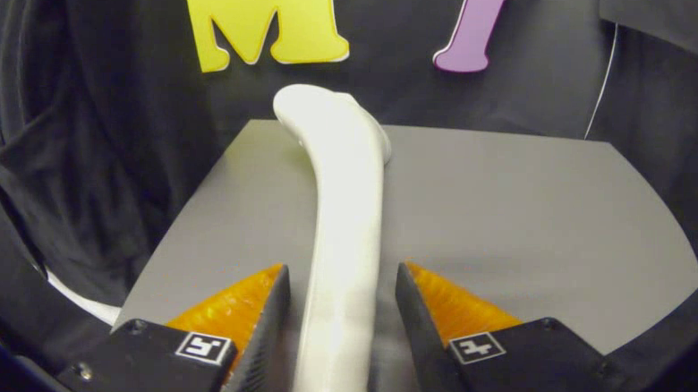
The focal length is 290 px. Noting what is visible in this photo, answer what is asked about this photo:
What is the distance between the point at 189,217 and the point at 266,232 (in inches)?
2.48

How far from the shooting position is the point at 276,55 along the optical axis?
17.58 inches

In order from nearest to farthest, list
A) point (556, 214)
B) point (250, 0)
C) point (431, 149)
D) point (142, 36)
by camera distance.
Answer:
1. point (142, 36)
2. point (556, 214)
3. point (431, 149)
4. point (250, 0)

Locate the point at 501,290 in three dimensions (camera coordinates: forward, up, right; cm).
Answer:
(13.8, -6.5, 8.5)

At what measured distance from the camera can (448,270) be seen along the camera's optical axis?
0.153 m

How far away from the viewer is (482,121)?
21.20 inches

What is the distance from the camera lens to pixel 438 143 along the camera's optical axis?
270 mm

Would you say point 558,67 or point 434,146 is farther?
point 558,67

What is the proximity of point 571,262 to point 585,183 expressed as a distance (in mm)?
129

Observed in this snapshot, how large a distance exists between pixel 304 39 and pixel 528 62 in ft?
1.409

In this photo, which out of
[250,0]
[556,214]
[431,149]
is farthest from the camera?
[250,0]

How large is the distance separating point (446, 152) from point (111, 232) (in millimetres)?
303

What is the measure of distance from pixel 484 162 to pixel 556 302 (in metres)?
0.162

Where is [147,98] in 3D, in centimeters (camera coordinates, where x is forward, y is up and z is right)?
(15.9, 7.4, -14.7)

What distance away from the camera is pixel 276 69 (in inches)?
18.58

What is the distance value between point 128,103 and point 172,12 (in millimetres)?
82

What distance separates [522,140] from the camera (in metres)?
0.283

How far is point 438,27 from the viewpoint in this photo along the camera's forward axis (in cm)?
39.4

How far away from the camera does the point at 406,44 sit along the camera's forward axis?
1.395 ft

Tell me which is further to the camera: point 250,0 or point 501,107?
point 501,107

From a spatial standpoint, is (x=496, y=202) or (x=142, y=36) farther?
(x=496, y=202)

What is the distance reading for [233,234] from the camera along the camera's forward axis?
0.583ft

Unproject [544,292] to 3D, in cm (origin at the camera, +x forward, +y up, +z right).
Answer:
(13.2, -7.1, 11.4)
